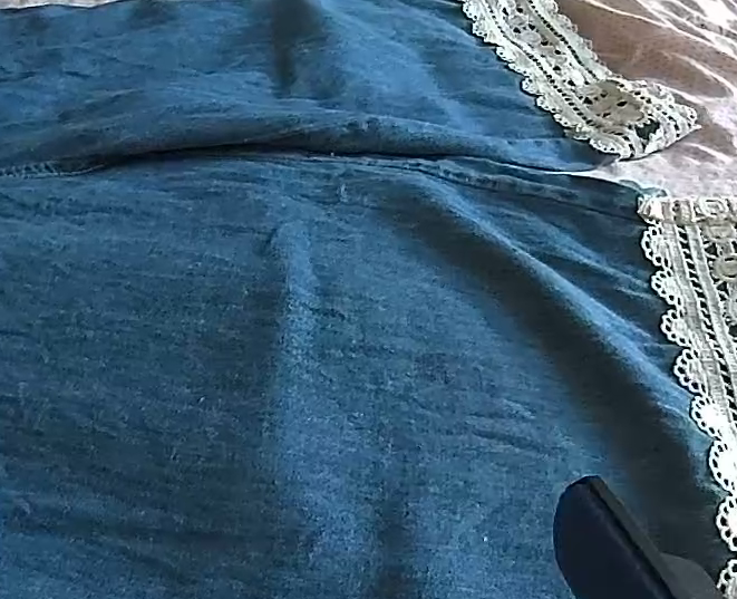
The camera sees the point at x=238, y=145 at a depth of 11 inches.
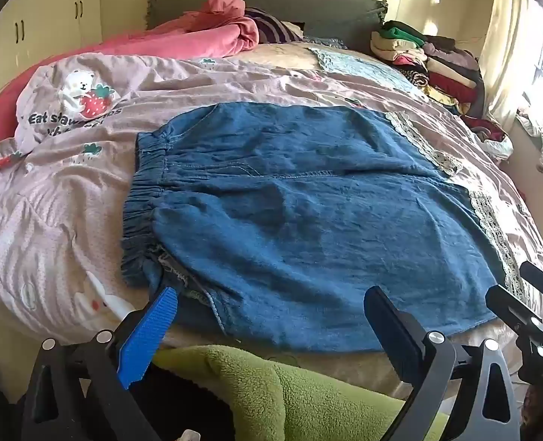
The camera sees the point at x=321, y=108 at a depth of 15 inches.
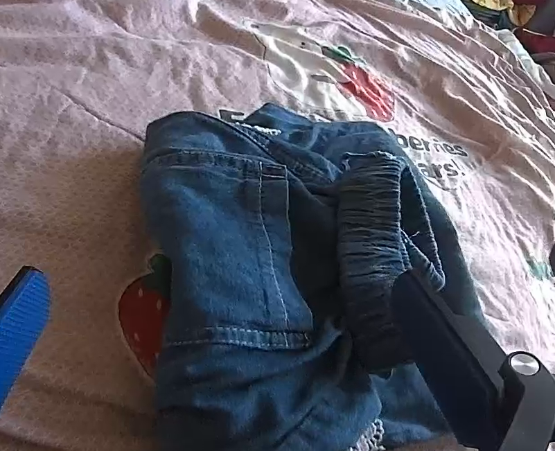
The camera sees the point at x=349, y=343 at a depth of 7 inches.
